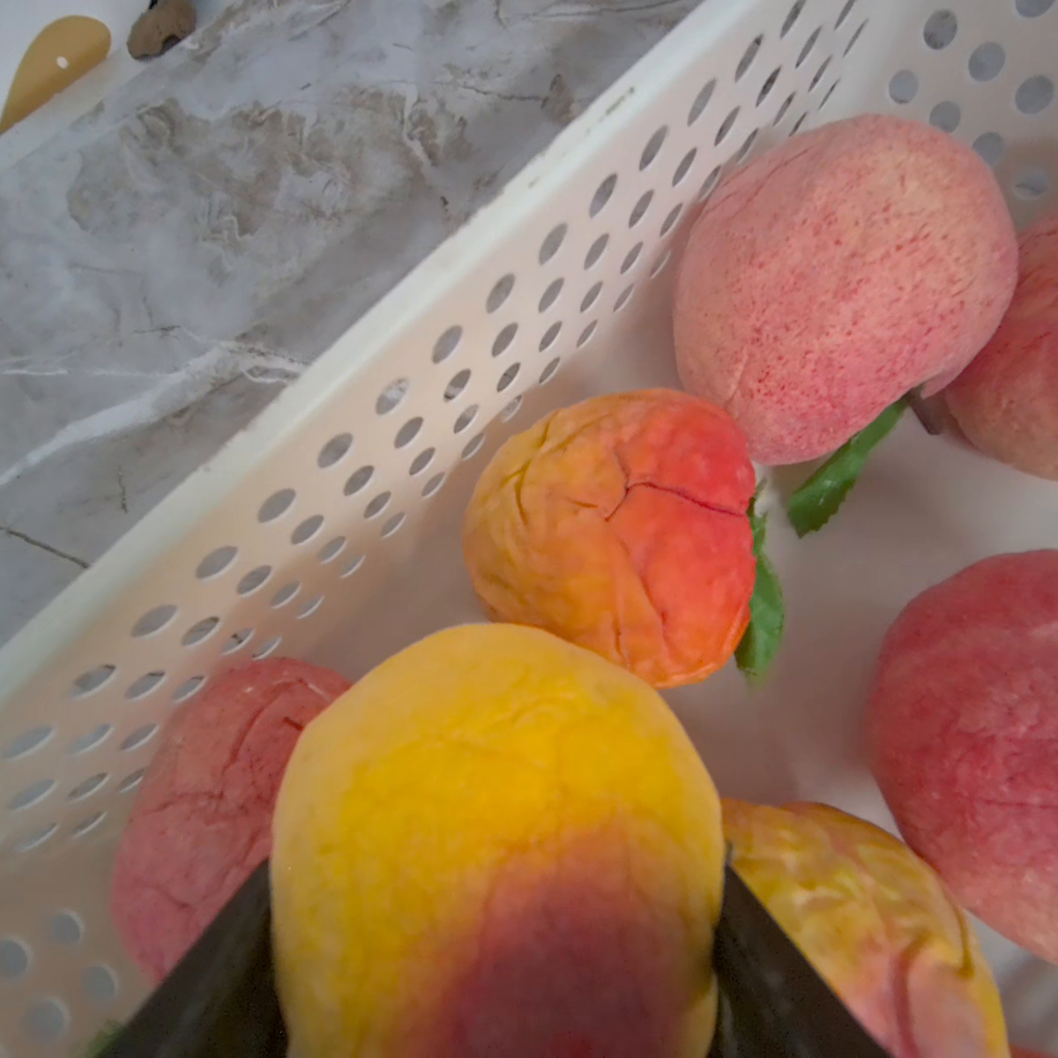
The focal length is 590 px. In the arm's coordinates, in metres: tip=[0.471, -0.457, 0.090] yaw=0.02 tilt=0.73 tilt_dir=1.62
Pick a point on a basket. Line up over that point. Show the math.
Basket: at (330, 482)
Where the gripper would land: (494, 885)
Offset right in the picture ≈ -0.032 m
Offset up in the picture ≈ 0.066 m
Picture right, in the arm's axes = (cos(yaw), sin(yaw)) = (cos(0.02), sin(0.02)) = (1.000, 0.020)
Picture up, in the arm's axes = (-sin(yaw), cos(yaw)) = (-0.020, 1.000)
Move = offset right * picture right + offset up * picture up = -0.032 * (1.000, 0.020) + 0.066 * (-0.020, 1.000) = (-0.033, 0.065) m
Goal = tip + move = (0.471, -0.457) + (-0.033, 0.065) = (0.438, -0.392) m
Distance to move = sqrt((-0.033)^2 + 0.065^2) = 0.073 m
Lined up already (within 0.02 m)? 0.073 >= 0.02, so no
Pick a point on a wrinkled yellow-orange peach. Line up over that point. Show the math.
Wrinkled yellow-orange peach: at (606, 526)
Where the gripper would land: (494, 885)
Offset right in the picture ≈ 0.021 m
Offset up in the picture ≈ 0.058 m
Picture right, in the arm's axes = (cos(yaw), sin(yaw)) = (cos(0.02), sin(0.02)) = (1.000, 0.020)
Picture up, in the arm's axes = (-sin(yaw), cos(yaw)) = (-0.020, 1.000)
Move = offset right * picture right + offset up * picture up = 0.021 * (1.000, 0.020) + 0.058 * (-0.020, 1.000) = (0.020, 0.058) m
Goal = tip + move = (0.471, -0.457) + (0.020, 0.058) = (0.491, -0.399) m
Distance to move = sqrt(0.020^2 + 0.058^2) = 0.061 m
Lined up already (within 0.02 m)? 0.061 >= 0.02, so no
